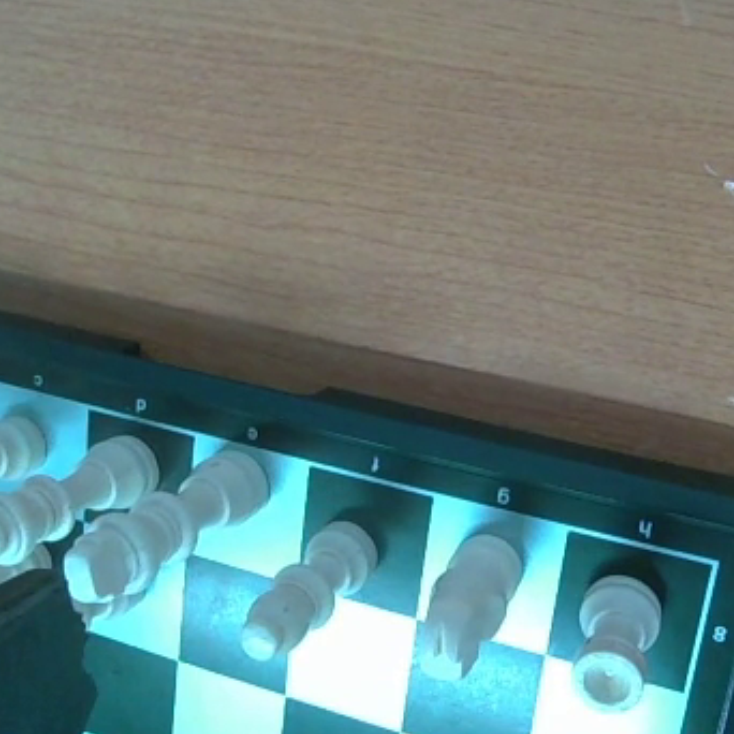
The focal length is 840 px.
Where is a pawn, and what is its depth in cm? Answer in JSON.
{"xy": [340, 556], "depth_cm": 18.9}
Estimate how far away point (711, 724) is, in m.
0.18
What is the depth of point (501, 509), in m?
0.19
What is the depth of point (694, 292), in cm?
18.6
